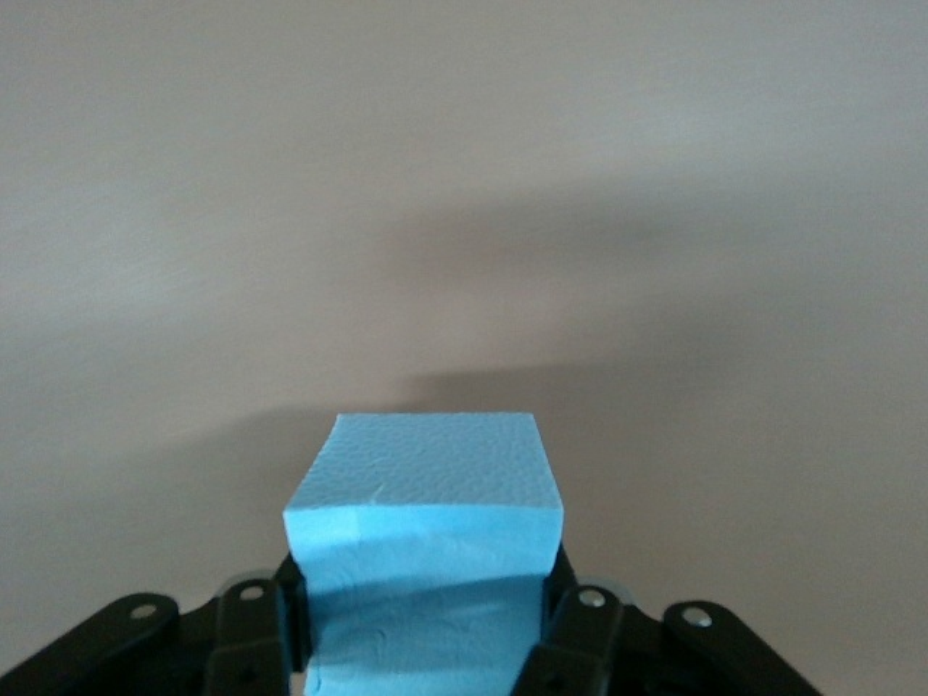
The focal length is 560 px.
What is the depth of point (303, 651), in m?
0.13
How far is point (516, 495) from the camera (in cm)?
12.5
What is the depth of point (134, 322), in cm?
21.4
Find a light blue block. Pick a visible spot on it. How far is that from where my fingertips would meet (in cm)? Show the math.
Where the fingertips would meet: pixel (433, 566), depth ≈ 16.4 cm
Light blue block: pixel (424, 521), depth ≈ 12.1 cm
Ahead = object depth − fingertip depth = 12.1 − 16.4 = -4.3 cm
Right of the fingertips ≈ 0.1 cm
Down from the fingertips ≈ -2.6 cm
Straight-line distance = √(ahead² + right² + down²) = √((-4.3)² + 0.1² + (-2.6)²) = 5.0 cm
